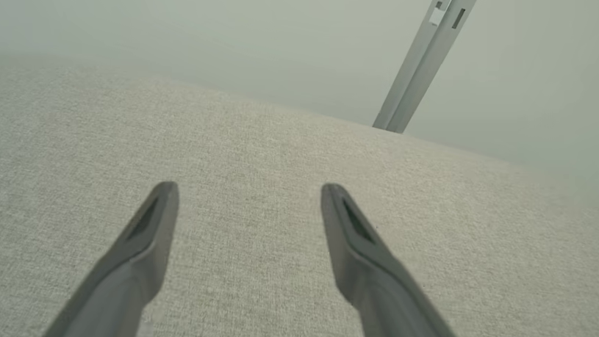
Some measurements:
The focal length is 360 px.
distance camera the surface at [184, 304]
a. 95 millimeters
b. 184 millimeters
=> b
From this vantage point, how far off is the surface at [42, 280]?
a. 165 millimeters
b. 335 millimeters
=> a
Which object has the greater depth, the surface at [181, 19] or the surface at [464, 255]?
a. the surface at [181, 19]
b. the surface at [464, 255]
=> a
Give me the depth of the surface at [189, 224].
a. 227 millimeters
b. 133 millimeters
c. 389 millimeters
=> a
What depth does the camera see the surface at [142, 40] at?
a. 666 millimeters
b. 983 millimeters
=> a
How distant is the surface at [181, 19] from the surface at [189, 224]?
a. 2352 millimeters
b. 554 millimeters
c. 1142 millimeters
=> b
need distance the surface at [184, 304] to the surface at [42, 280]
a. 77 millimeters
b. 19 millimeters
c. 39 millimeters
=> a
